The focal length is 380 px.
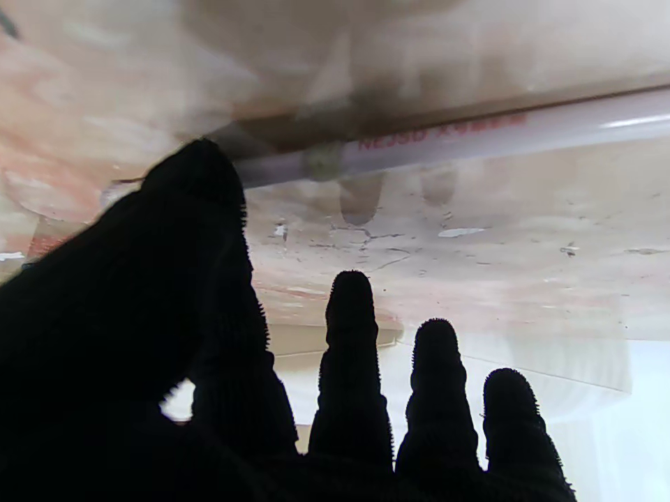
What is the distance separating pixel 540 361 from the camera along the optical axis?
0.447 m

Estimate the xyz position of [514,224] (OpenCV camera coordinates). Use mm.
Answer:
(64, -9, 135)

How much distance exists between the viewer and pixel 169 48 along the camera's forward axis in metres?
0.067

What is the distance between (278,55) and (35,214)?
0.509ft

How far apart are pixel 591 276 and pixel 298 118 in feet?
0.587

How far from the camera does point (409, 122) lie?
0.268 feet

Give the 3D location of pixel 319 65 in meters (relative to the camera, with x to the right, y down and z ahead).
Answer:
(-0.003, -0.033, 0.068)

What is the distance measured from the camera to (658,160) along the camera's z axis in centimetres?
8.9

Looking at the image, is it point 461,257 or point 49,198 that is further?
point 461,257

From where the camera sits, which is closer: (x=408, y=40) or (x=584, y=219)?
(x=408, y=40)

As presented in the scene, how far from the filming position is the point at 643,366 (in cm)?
41.2

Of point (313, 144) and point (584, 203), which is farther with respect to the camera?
point (584, 203)

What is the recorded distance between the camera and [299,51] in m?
0.066

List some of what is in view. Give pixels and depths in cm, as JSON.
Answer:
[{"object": "brush", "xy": [512, 129], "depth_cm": 7.7}]

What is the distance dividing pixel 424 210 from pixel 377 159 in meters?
0.046

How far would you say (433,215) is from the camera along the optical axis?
133 mm

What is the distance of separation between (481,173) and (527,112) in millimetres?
26

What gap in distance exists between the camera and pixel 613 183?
0.332 ft
